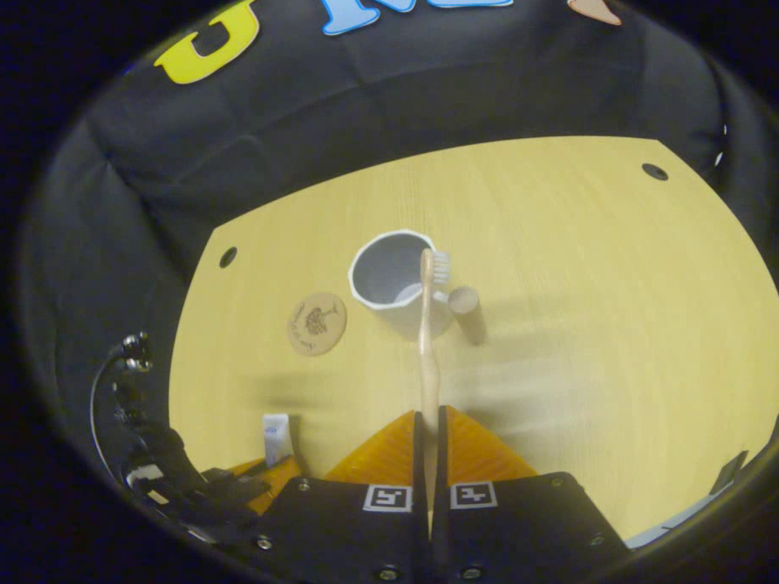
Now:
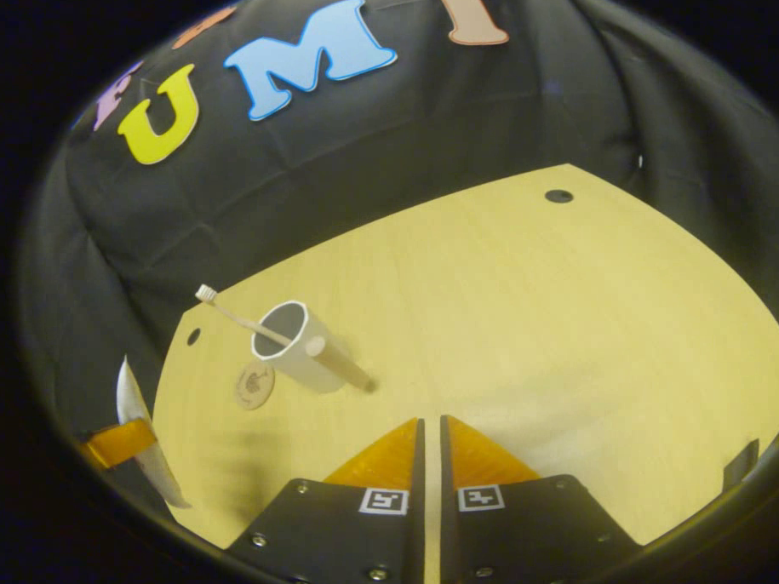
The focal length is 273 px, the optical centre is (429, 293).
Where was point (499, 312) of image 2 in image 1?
[606, 276]
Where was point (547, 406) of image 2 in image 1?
[637, 377]
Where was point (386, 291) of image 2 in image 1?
[487, 230]
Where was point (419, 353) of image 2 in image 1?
[528, 305]
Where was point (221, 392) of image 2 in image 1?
[269, 327]
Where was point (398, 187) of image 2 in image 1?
[486, 118]
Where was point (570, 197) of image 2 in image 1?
[665, 176]
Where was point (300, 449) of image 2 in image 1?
[382, 401]
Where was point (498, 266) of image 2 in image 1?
[604, 229]
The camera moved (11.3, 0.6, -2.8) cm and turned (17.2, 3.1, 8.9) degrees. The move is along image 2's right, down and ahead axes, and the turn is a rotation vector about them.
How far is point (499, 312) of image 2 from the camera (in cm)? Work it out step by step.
Same point in image 1: (606, 276)
Lens distortion: too large to triangulate
Depth by eye ≈ 31.1 cm
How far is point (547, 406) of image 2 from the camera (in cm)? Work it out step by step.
Same point in image 1: (637, 377)
Lens distortion: too large to triangulate
Depth by eye ≈ 21.7 cm
